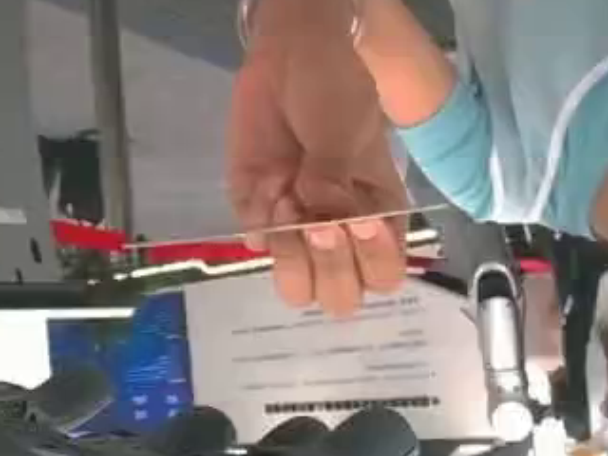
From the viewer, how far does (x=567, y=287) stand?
1.965 metres

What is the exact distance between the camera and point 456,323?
851.4cm

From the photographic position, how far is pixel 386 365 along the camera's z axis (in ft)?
28.282

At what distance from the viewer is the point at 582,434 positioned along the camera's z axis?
6.190 feet

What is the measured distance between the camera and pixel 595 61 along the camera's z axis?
0.713 meters
